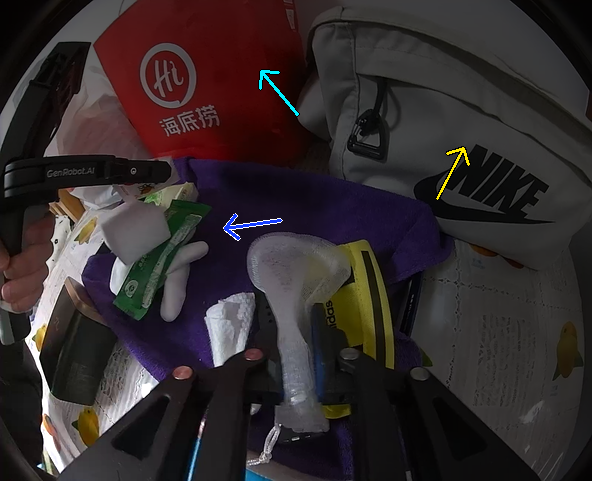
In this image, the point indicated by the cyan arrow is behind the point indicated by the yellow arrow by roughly 4.0 centimeters.
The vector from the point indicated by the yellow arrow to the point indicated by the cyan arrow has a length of 17.6 centimeters.
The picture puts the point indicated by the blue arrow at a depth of 22.4 centimeters.
